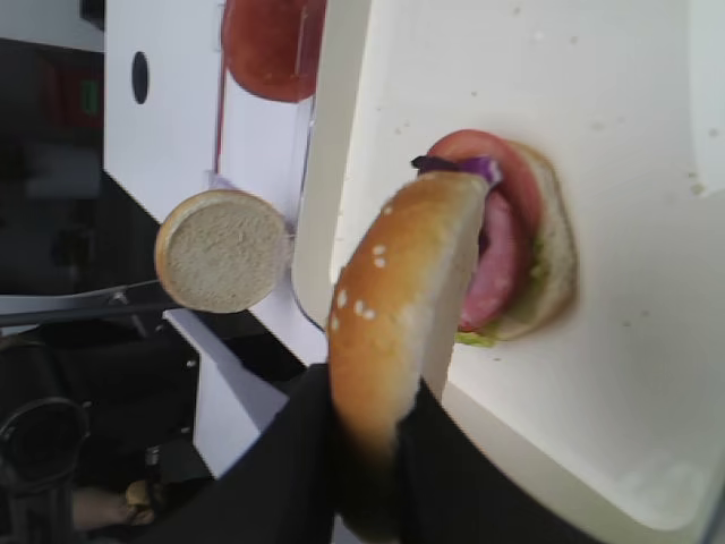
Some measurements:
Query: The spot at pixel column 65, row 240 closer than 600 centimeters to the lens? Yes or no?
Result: Yes.
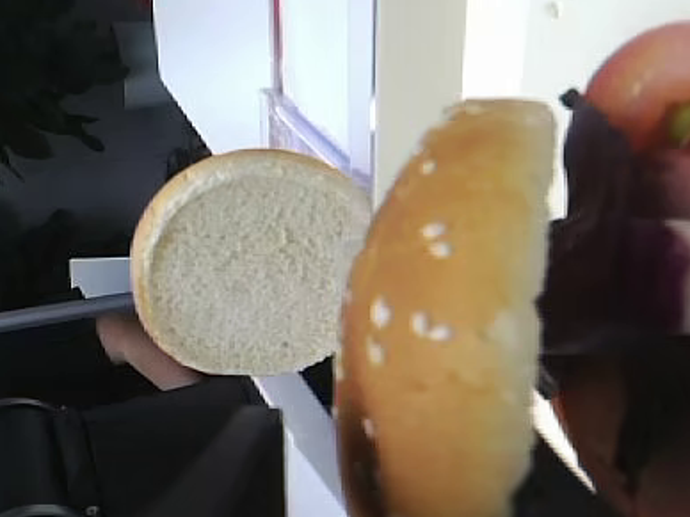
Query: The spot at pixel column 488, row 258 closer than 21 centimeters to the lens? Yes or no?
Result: Yes.
